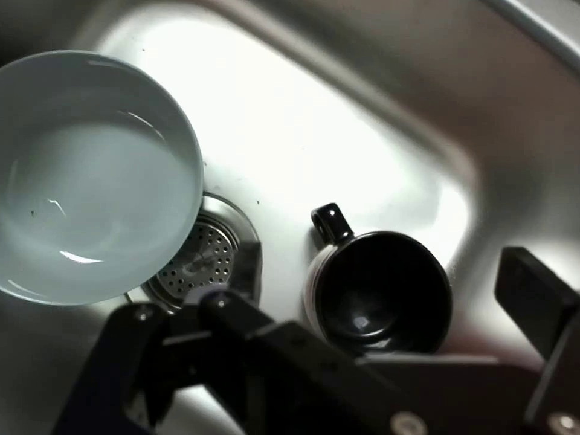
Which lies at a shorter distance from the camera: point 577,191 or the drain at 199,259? point 577,191
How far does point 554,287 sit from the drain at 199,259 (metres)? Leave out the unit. 0.298
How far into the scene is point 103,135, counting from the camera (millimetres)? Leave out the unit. 374
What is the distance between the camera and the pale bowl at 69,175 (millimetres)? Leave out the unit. 367
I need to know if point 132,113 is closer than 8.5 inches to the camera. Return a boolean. False
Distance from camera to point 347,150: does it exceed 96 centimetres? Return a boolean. False
